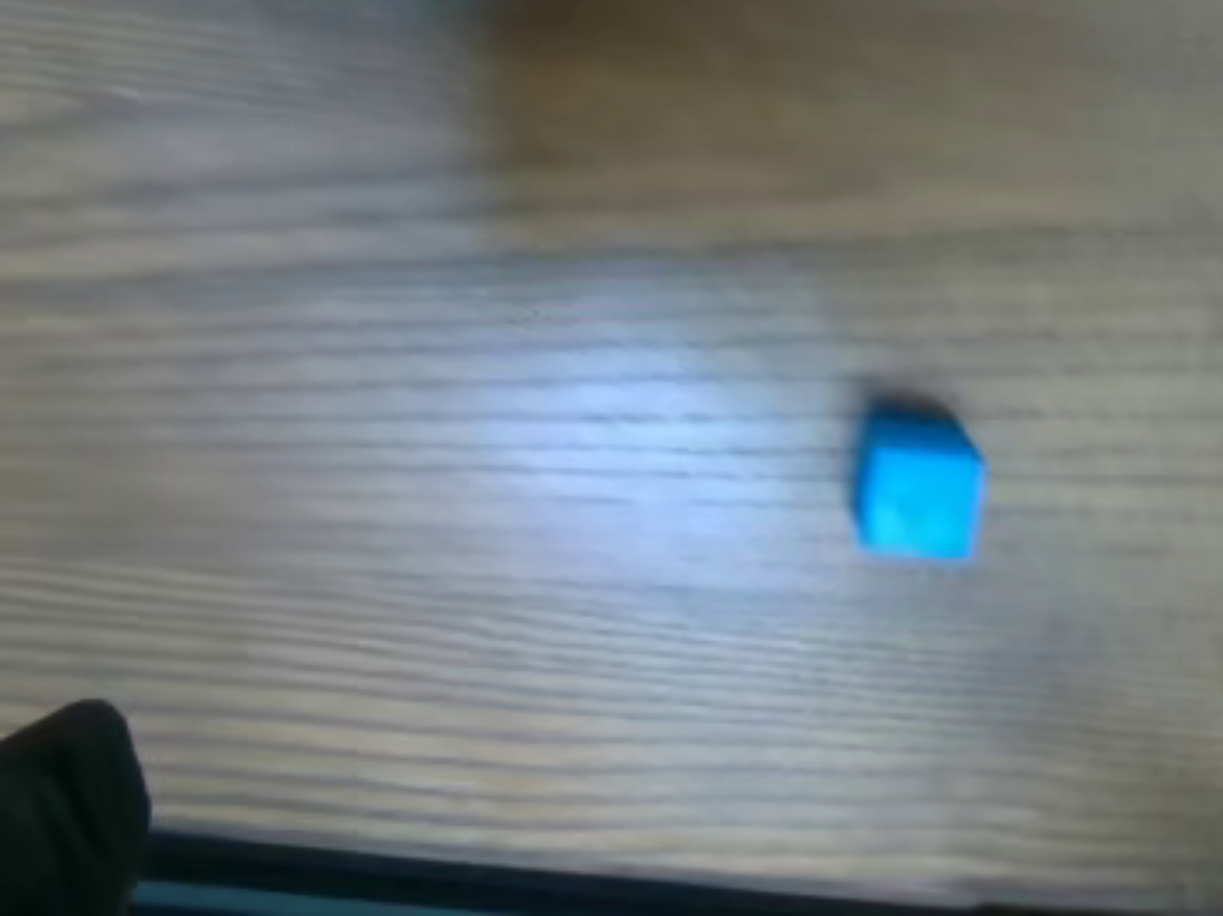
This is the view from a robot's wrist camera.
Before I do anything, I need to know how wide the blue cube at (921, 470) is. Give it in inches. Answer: 1.2
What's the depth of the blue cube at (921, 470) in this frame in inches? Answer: 10.3
